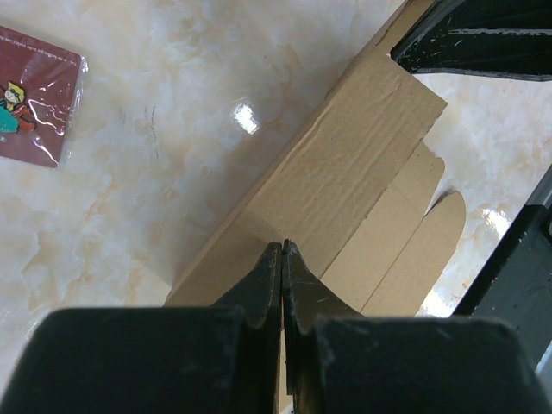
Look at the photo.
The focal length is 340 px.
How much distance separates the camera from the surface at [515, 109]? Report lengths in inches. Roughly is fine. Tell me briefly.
Estimated at 13 in.
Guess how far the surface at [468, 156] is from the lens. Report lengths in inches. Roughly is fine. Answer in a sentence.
The depth is 13 in.
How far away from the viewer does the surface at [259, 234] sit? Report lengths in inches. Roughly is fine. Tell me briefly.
Roughly 6 in from the viewpoint.
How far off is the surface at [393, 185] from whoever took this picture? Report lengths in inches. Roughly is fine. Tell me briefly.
11 in.
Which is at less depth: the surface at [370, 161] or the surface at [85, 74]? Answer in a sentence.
The surface at [370, 161] is nearer the lens.
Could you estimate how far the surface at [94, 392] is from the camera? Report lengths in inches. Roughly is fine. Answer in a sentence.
I'd estimate 1 in.
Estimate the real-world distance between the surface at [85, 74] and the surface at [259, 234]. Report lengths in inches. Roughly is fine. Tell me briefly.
Straight line: 6 in.
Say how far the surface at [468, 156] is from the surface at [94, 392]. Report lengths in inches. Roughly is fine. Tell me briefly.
Somewhere around 14 in.
